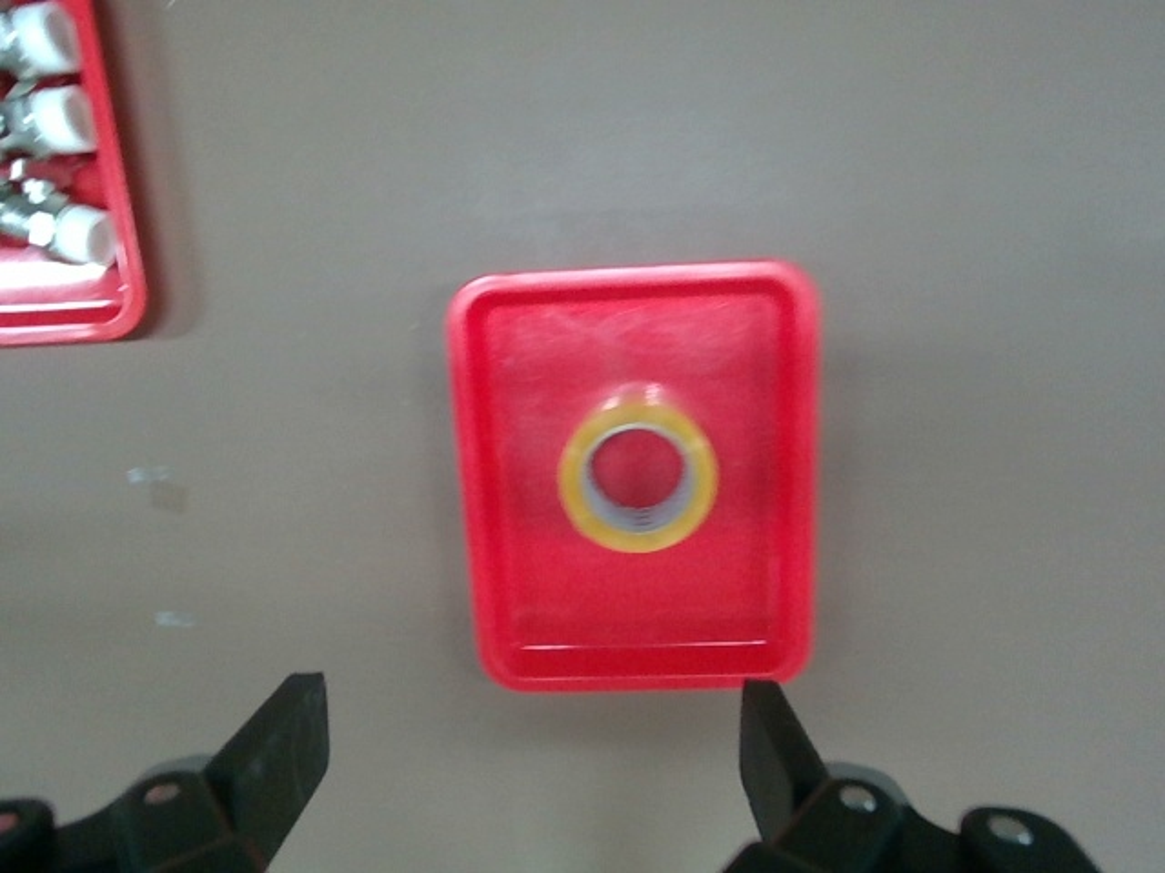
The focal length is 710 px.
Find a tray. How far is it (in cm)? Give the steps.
Position in the image: (530, 364)
Edges: (630, 267), (652, 688)
Size in pixels = √((652 − 630)² + (688 − 267)²) = 422 px
Real size ≈ 33.0 cm
Distance from the camera = focal length × real size ÷ size in pixels = 710 × 33.0 ÷ 422 = 55.5 cm
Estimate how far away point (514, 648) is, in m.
0.589
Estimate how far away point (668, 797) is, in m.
0.623
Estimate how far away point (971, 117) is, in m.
0.484
